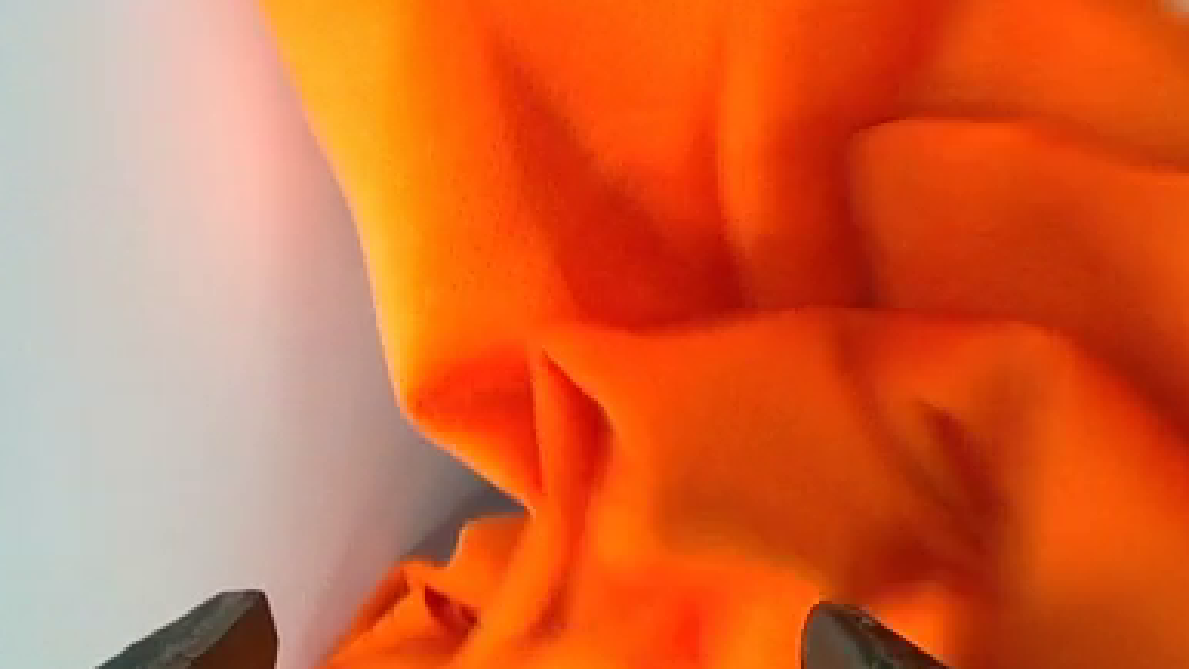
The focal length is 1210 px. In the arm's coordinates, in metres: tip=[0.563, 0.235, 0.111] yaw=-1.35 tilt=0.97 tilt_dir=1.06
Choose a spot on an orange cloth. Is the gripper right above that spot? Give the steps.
Orange cloth: pixel (833, 242)
Where the gripper would land: (587, 605)
Gap right in the picture ~ 0.017 m
Gap up in the picture ~ 0.046 m
Picture right, in the arm's axes = (cos(yaw), sin(yaw)) = (cos(-1.35), sin(-1.35)) = (0.219, -0.976)
Picture up, in the arm's axes = (-sin(yaw), cos(yaw)) = (0.976, 0.219)
Move = gap right * picture right + gap up * picture up = 0.017 * (0.219, -0.976) + 0.046 * (0.976, 0.219) = (0.049, -0.007) m
Goal = tip + move = (0.563, 0.235) + (0.049, -0.007) = (0.612, 0.228) m
Length of the move = sqrt(0.049**2 + (-0.007)**2) = 0.049 m
Lined up (within 0.02 m)? 0.049 >= 0.02, so no
